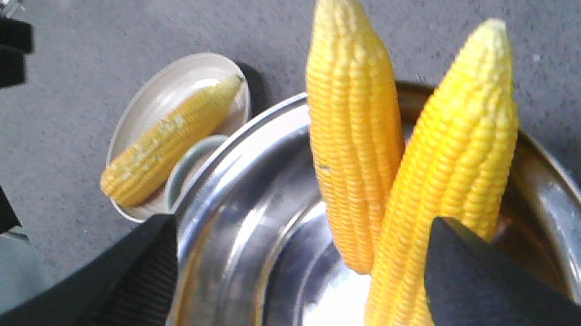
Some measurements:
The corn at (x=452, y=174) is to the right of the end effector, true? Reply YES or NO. YES.
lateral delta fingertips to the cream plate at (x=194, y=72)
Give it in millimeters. For the cream plate at (x=194, y=72): 121mm to the left.
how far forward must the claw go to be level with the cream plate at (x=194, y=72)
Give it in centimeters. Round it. Around 42cm to go.
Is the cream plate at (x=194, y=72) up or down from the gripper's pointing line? In the gripper's frame, pointing straight at the cream plate at (x=194, y=72) requires the gripper to move down.
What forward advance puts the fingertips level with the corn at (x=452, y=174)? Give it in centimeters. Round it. It's 6cm.
